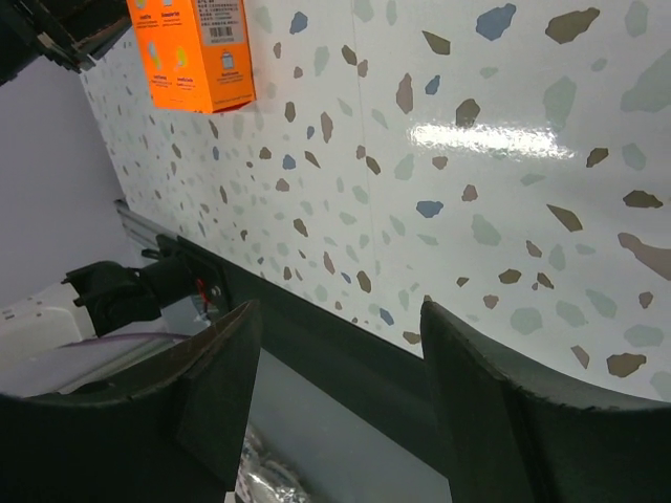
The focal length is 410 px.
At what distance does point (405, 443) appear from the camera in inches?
14.59

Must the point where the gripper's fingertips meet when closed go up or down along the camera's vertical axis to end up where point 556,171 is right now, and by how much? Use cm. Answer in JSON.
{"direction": "up", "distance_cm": 5.8}

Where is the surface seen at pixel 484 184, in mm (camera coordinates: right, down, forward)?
(74, -38, 217)

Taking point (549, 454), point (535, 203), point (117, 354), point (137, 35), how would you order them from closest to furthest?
1. point (549, 454)
2. point (535, 203)
3. point (137, 35)
4. point (117, 354)

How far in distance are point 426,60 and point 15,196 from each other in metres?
0.722

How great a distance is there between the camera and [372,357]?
1.168ft

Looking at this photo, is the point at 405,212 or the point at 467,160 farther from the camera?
the point at 405,212

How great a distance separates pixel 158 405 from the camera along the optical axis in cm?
6.6

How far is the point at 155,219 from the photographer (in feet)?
2.128

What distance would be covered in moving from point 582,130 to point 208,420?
0.588ft

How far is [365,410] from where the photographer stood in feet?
1.307

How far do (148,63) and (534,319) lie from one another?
13.67 inches

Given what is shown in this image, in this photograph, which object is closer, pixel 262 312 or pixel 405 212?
pixel 405 212

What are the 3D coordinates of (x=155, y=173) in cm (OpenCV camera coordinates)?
(-25.8, -11.6, 56.3)

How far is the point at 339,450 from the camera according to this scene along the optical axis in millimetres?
483

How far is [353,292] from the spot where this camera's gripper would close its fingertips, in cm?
19.3

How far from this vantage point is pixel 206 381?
3.45 inches

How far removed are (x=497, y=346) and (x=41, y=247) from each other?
2.686 feet

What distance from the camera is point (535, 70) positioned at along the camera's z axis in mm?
177

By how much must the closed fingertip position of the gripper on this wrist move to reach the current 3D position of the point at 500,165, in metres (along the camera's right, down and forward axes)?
(0.080, -0.064, 0.056)

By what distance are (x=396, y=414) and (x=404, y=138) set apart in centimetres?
24.1

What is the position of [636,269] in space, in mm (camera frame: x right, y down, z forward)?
(129, 5, 180)

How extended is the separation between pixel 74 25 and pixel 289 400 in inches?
17.68

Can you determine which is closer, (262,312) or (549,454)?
(549,454)

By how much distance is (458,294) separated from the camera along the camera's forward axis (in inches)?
10.26

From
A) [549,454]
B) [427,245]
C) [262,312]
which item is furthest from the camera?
[262,312]

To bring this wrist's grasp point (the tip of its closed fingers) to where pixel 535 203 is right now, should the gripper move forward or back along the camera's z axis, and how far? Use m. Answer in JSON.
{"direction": "forward", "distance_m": 0.052}
